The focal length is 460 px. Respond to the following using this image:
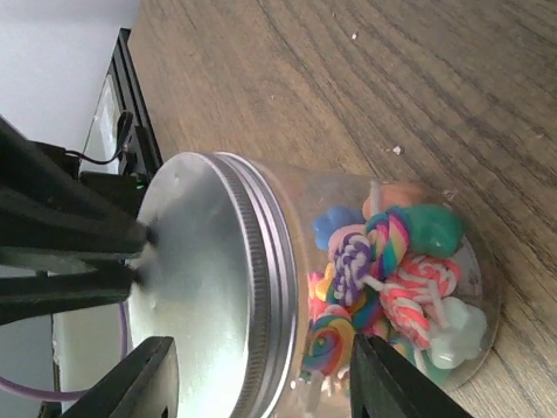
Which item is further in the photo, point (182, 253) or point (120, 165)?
point (120, 165)

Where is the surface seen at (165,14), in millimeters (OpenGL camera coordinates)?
(-120, 205, -469)

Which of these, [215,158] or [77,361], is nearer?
[215,158]

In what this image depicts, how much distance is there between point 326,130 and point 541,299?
131mm

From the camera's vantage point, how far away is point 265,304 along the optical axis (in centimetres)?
10.4

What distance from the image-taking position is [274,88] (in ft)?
0.939

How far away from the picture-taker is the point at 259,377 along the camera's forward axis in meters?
0.105

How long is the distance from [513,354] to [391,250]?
0.204 ft

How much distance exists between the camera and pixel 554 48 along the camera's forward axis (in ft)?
0.499

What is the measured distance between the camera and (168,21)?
1.499 feet

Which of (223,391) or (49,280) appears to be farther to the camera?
(49,280)

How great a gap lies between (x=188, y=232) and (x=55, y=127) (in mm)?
677

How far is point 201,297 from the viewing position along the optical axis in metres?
0.121

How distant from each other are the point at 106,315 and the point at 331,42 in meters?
0.451

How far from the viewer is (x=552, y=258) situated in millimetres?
148

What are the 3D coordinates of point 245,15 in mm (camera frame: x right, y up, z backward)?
(-24, 140, -325)

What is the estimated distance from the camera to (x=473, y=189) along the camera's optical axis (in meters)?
0.172
